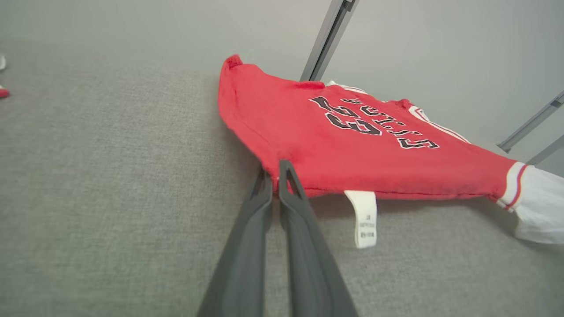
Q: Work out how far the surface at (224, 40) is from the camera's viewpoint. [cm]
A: about 55.1 cm
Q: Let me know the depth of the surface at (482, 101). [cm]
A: about 78.9 cm
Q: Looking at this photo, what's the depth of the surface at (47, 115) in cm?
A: about 16.2 cm
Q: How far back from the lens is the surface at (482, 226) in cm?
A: about 22.2 cm
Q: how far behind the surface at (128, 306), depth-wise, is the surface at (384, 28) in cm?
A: about 48.2 cm
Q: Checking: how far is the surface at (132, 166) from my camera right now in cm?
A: about 15.1 cm
